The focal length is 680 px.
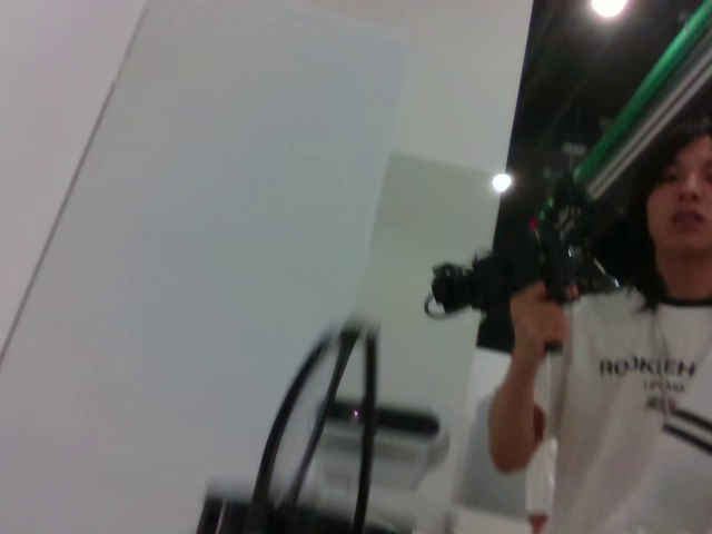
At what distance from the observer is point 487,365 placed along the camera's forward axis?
11.060 feet

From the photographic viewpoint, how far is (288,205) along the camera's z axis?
3.095ft

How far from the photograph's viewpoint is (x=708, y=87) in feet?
11.097

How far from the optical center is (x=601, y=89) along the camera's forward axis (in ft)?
14.702

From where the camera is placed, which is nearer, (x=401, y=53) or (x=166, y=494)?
(x=166, y=494)

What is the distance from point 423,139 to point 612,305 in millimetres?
1090

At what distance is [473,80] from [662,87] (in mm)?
1910

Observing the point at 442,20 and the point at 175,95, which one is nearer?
the point at 175,95

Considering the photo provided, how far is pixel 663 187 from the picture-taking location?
1083 millimetres

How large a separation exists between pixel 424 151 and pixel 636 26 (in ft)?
8.428

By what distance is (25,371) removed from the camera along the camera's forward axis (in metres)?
0.816

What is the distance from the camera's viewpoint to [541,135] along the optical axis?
502.5cm

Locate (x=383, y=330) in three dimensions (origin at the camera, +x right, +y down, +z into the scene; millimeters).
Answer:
(95, 169, 1872)

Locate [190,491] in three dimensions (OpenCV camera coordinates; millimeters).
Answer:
(-183, 256, 790)

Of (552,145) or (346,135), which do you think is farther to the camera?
(552,145)

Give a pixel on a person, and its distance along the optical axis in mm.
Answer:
(658, 367), 1052 mm

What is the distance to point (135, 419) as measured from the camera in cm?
81.2

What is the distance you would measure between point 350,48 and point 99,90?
37.8cm
